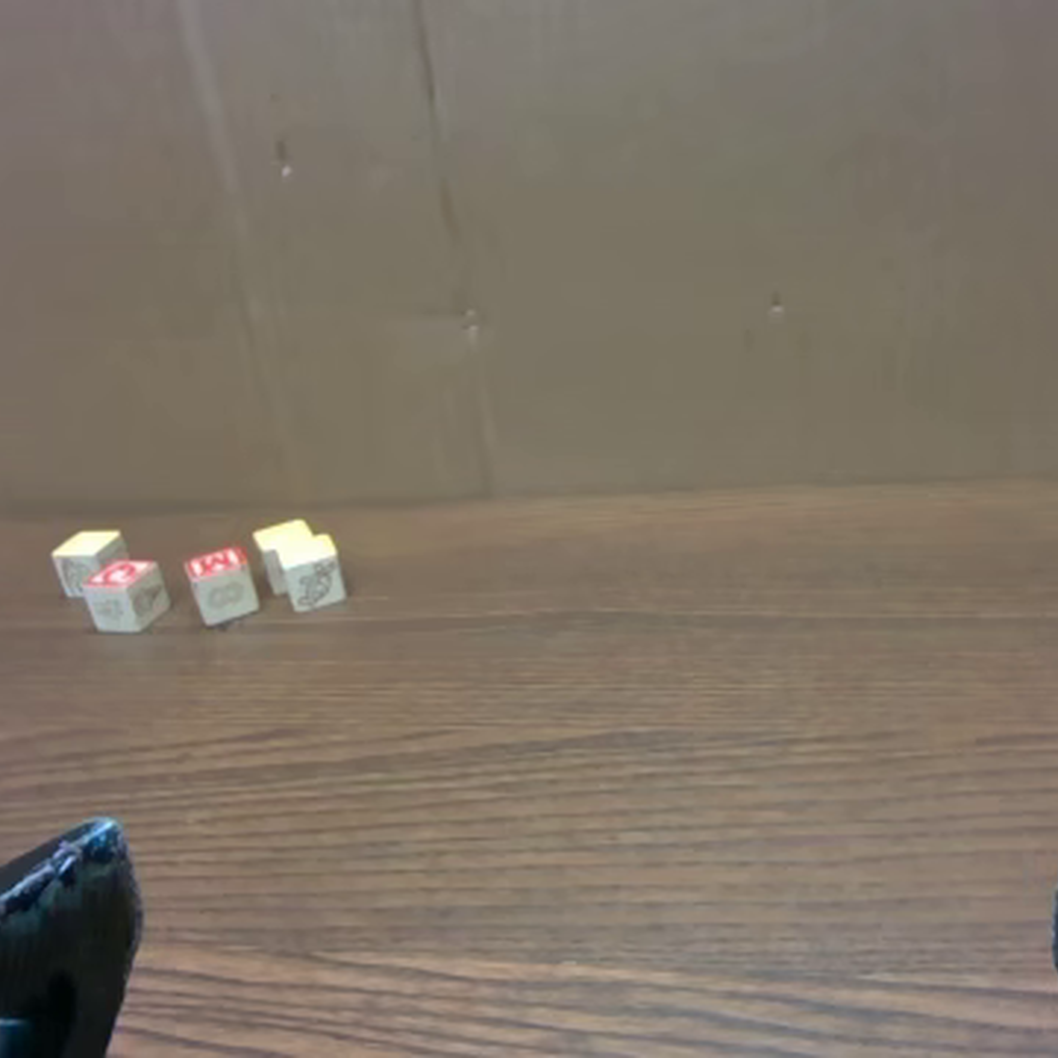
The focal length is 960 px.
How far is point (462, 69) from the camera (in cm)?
53.8
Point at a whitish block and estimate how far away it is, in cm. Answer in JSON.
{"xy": [92, 548], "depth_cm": 56.3}
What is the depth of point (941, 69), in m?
0.502
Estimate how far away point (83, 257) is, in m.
0.622
